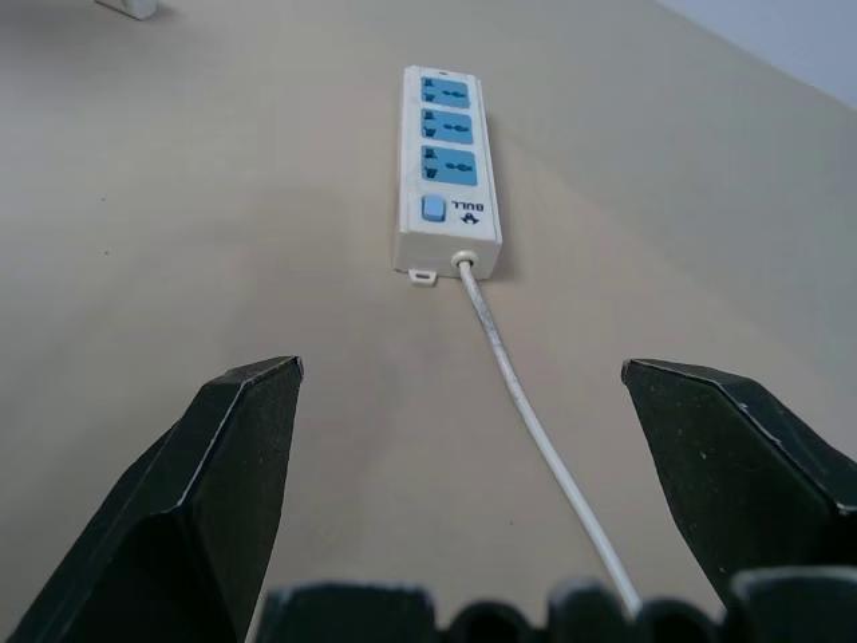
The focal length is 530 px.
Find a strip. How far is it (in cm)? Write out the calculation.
Position in the image: (442, 176)
Endpoints: (398, 170), (493, 175)
Apparent span = √((493 - 398)² + (175 - 170)²) = 95 px
Physical span ≈ 6.0 cm
Distance = focal length × physical span / apparent span = 530 × 6.0 / 95 = 33.5 cm
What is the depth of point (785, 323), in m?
0.367
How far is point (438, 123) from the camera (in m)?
0.350
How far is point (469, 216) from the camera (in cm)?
30.4
